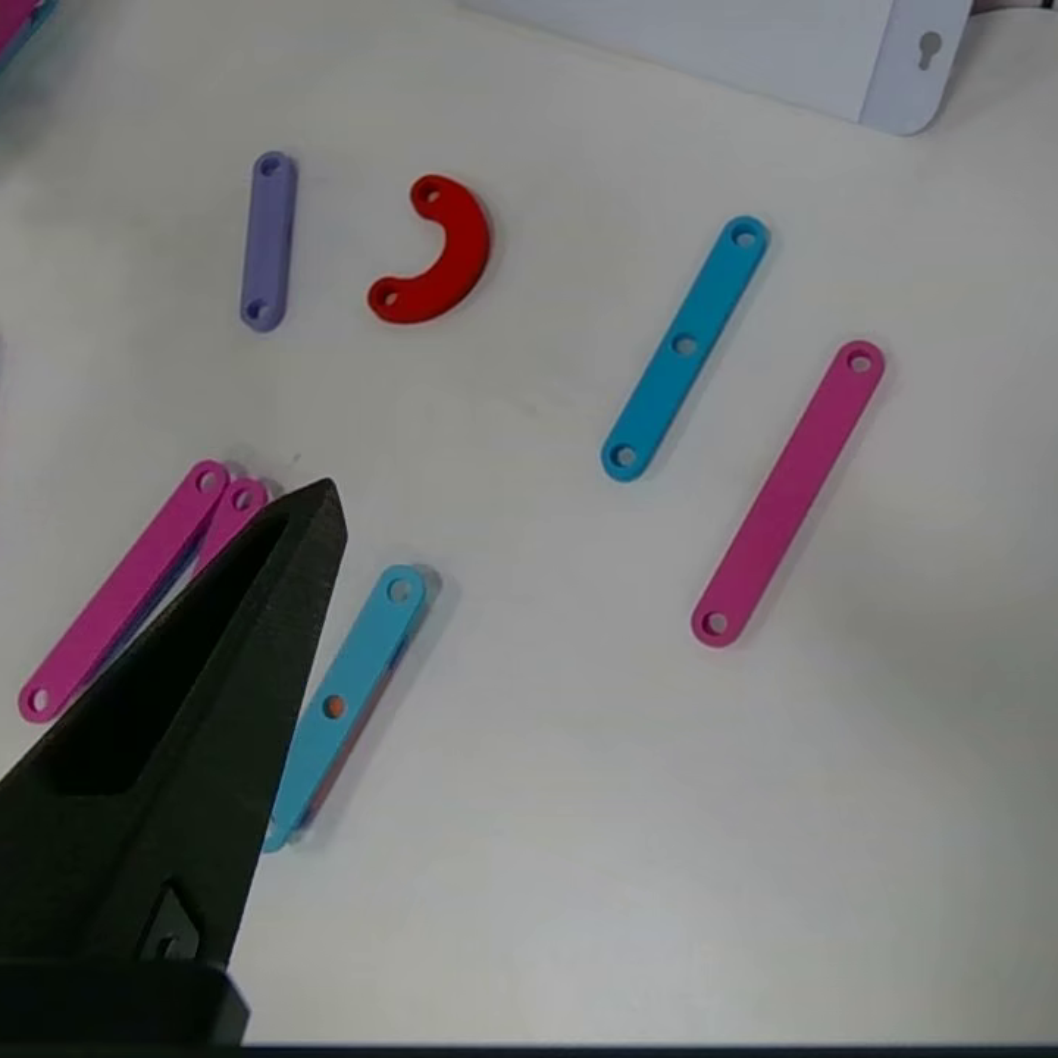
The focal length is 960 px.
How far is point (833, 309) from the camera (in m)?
0.376
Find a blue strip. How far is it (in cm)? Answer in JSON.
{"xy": [660, 394], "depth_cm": 37.3}
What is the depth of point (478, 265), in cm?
40.5
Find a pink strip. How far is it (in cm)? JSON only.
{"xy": [789, 490], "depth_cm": 35.4}
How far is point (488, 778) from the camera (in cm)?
35.6
